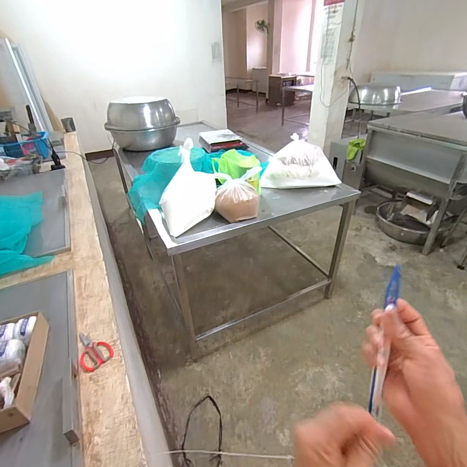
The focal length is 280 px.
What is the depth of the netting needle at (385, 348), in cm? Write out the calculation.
Edge pixels: (396, 265), (372, 416)
Actual size ≈ 19.1 cm
Size in pixels = sqrt((396 - 372)^2 + (416 - 265)^2) = 153 px
Distance from the camera = focal length * actual size / size in pixels = 280 * 19.1 / 153 = 35.0 cm
